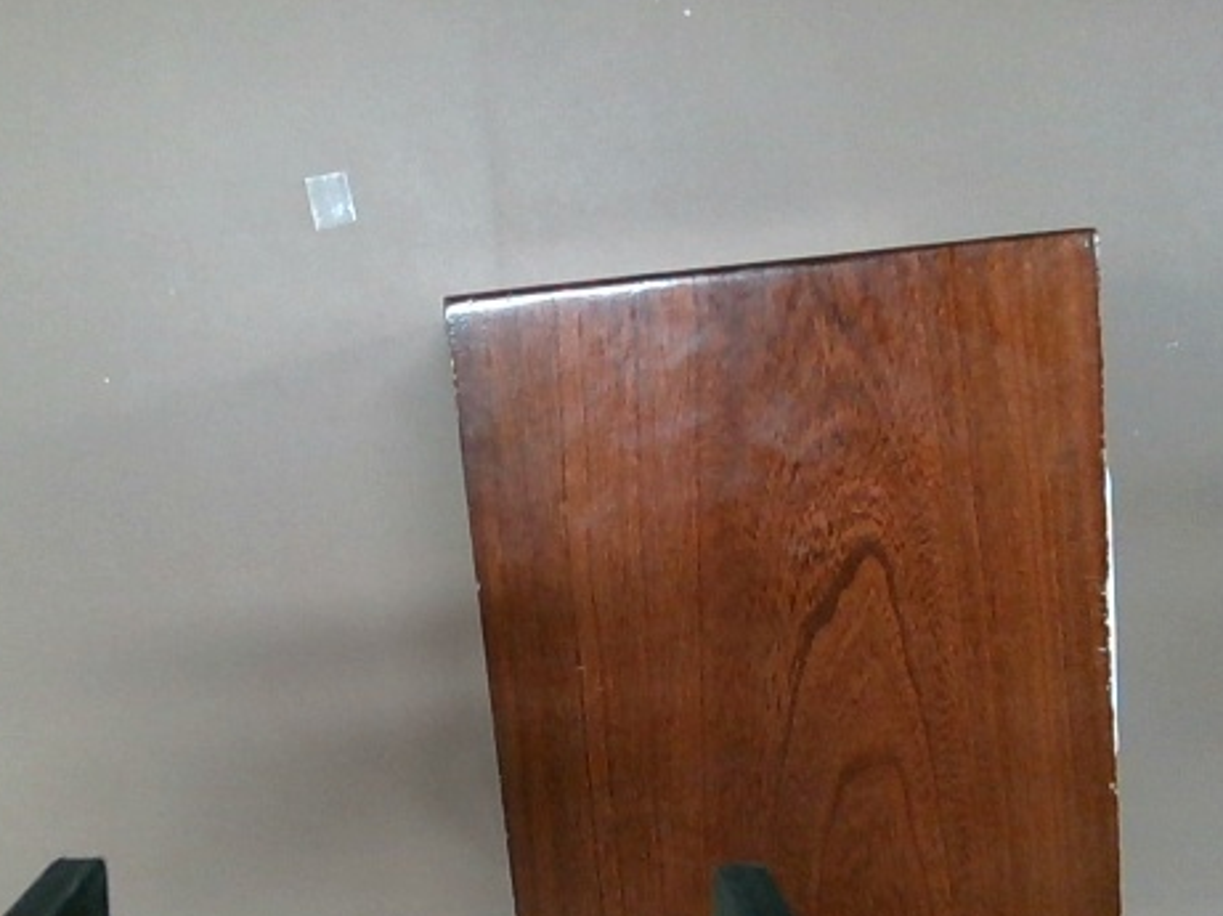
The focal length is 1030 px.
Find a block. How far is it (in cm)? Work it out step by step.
Pixel: (791, 500)
Edge pixels: (492, 702), (1106, 636)
Span in pixels = sqrt((1106 - 492)^2 + (702 - 636)^2) = 618 px
True span ≈ 25.1 cm
Distance = focal length * true span / span in pixels = 1030 * 25.1 / 618 = 41.8 cm
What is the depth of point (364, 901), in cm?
64.0
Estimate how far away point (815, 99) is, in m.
0.587
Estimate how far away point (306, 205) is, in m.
0.585
